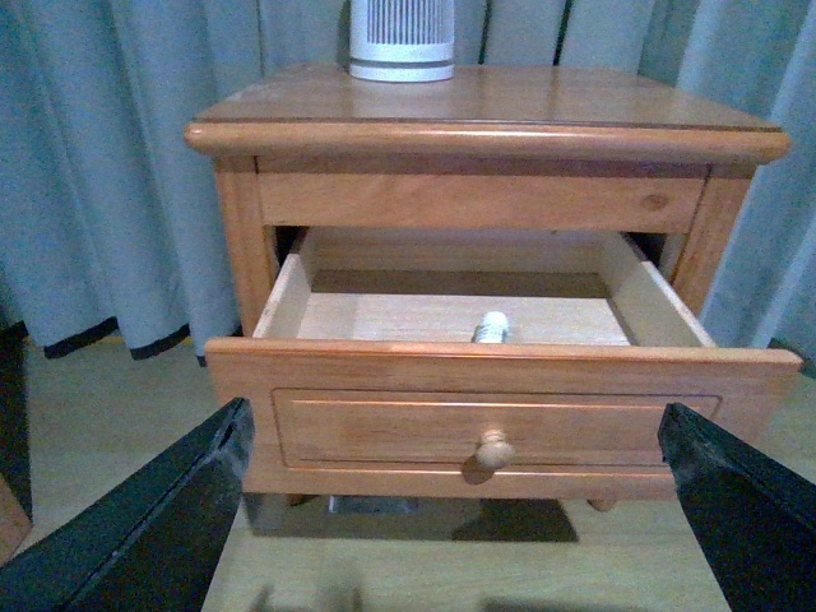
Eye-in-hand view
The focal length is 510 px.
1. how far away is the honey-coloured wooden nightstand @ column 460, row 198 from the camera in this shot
44.4cm
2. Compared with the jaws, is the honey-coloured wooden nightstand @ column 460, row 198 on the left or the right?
right
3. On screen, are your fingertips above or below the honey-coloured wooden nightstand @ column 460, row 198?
below
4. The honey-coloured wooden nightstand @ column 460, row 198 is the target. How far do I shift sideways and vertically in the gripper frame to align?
right: 3.8cm and down: 6.6cm
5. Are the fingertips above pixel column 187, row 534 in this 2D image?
yes
